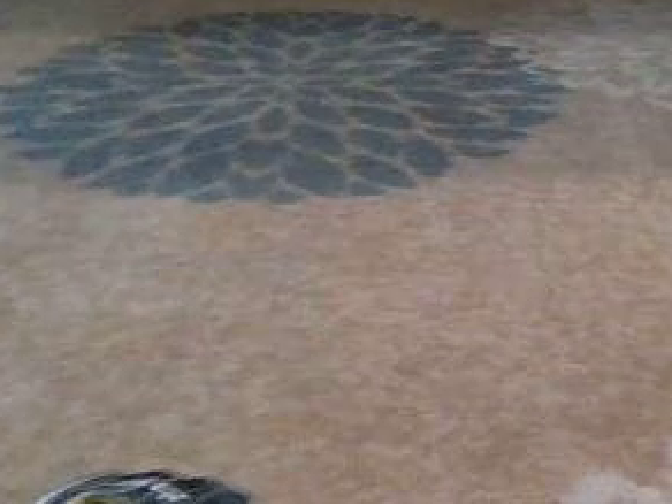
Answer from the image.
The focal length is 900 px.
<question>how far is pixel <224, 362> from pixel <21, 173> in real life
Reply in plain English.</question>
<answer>I'd say 0.229 metres.</answer>
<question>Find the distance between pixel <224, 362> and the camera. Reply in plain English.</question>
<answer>Around 0.366 metres.</answer>
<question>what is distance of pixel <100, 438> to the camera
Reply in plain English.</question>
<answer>About 0.331 metres.</answer>
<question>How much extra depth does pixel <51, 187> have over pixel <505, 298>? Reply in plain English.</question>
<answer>Around 0.121 metres, I think.</answer>
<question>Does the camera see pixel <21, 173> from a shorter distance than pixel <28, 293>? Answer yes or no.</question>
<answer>no</answer>
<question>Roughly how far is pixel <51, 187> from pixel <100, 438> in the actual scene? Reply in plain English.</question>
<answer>roughly 0.221 metres</answer>
